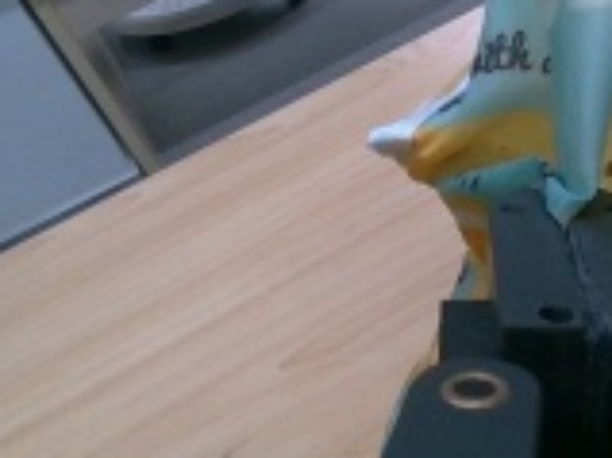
Operator: Which of the two, pixel (390, 255) or pixel (567, 417), is further from the camera?
Robot: Pixel (390, 255)
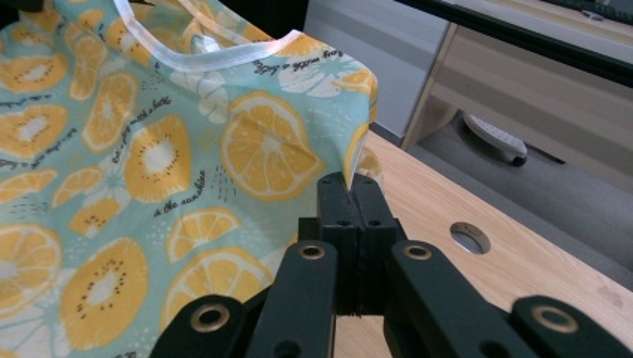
Operator: Which of the two, pixel (554, 17) or pixel (542, 117), is further from the camera?
Robot: Pixel (542, 117)
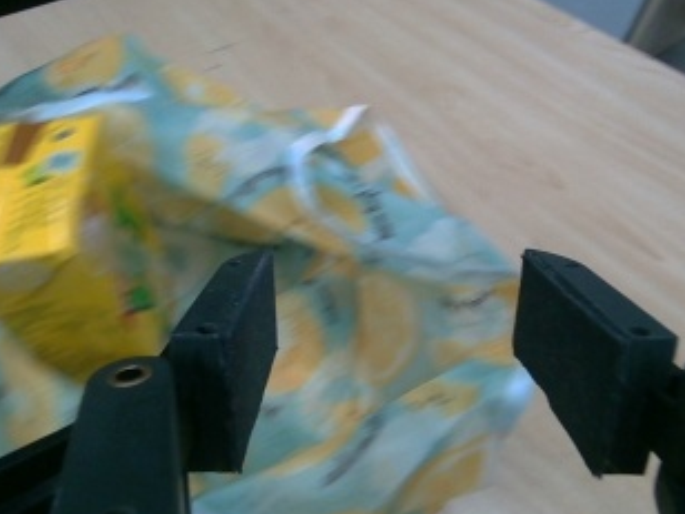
Operator: Which of the two, pixel (541, 47) or pixel (368, 379), is further from the camera?
Robot: Pixel (541, 47)
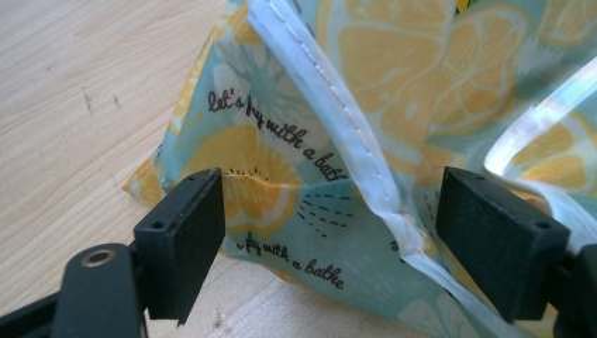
Operator: Which of the two, pixel (341, 20) or pixel (197, 34), is further from the camera?
Robot: Pixel (197, 34)
